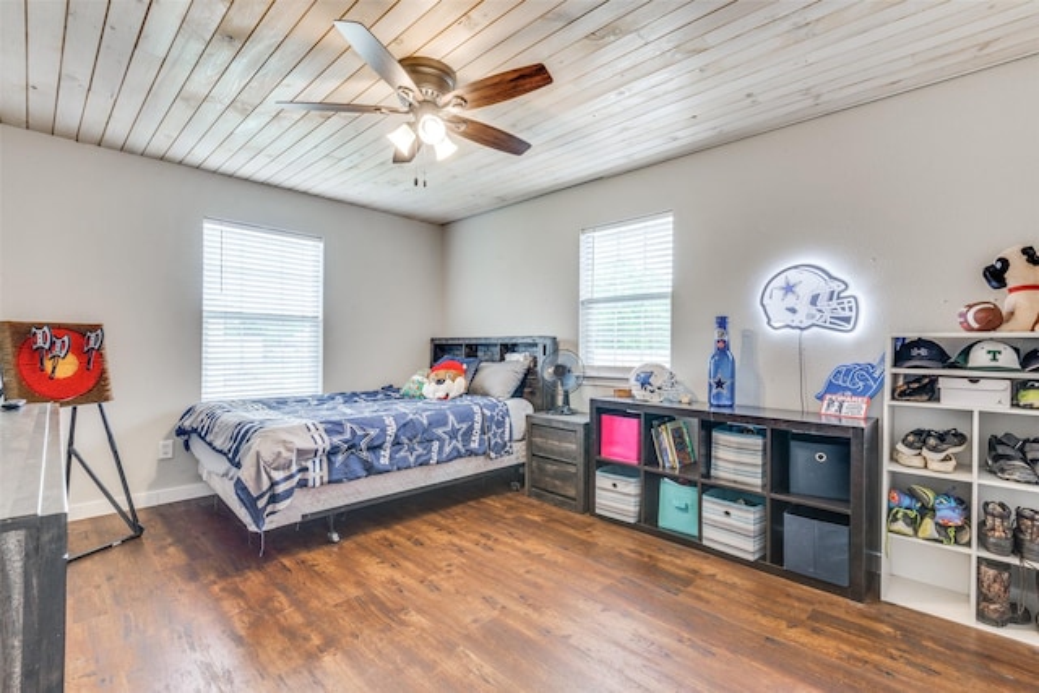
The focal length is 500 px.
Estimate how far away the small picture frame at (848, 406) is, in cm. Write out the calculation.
Edges: (820, 403), (869, 409)
True size ≈ 24.3 cm
Size in pixels = √((869 − 820)² + (409 − 403)²) = 49 px
Depth = focal length × true size / size in pixels = 500 × 24.3 / 49 = 248.0 cm
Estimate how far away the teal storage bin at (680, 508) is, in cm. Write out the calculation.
Edges: (678, 482), (678, 534)
True size ≈ 29.9 cm
Size in pixels = 534 − 482 = 52 px
Depth = focal length × true size / size in pixels = 500 × 29.9 / 52 = 287.5 cm
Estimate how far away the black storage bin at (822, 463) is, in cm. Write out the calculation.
Edges: (818, 435), (818, 498)
True size ≈ 29.8 cm
Size in pixels = 498 − 435 = 63 px
Depth = focal length × true size / size in pixels = 500 × 29.8 / 63 = 236.5 cm
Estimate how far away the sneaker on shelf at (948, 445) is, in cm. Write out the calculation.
Edges: (923, 445), (968, 441)
True size ≈ 19.4 cm
Size in pixels = √((968 − 923)² + (445 − 441)²) = 45 px
Depth = focal length × true size / size in pixels = 500 × 19.4 / 45 = 215.6 cm
